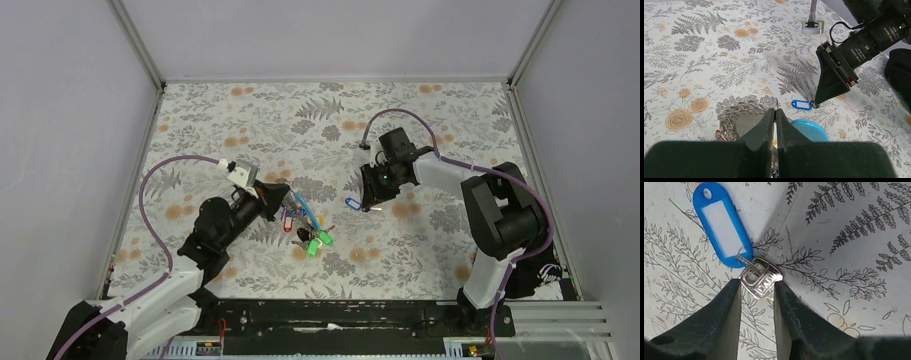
(1) What distance along the pointing axis separates the jaws from the single blue tag located at (723,224)? A rough figure will do.
Solution: 1 in
(2) Is the single blue tag located at (723,224) to the gripper's left or to its right?
Solution: Left
